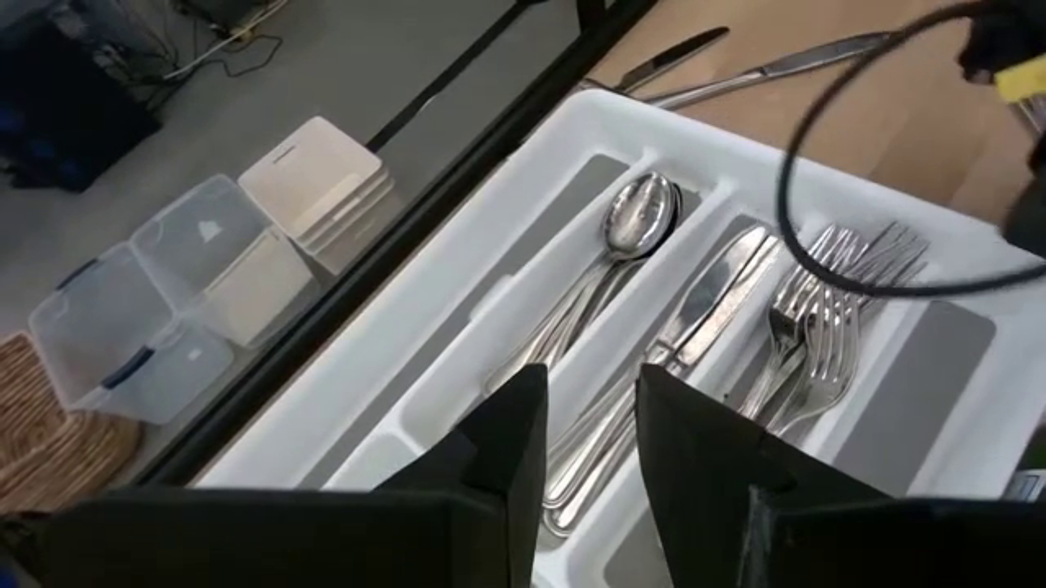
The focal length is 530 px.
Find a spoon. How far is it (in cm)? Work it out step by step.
Location: (641, 219)
Endpoints: (487, 390), (670, 183)
Size in the image = sqrt((670 - 487)^2 + (390 - 183)^2) = 276 px
Actual size ≈ 17.5 cm
Depth = focal length * actual size / size in the image = 530 * 17.5 / 276 = 33.6 cm
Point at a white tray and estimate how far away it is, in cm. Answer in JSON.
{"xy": [605, 124], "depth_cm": 39.0}
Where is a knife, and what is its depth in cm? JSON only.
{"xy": [847, 48], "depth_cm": 41.1}
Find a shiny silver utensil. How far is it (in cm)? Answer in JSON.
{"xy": [585, 458], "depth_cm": 28.9}
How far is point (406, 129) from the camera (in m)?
1.85
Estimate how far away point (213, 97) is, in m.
2.38
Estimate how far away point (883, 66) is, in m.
0.40
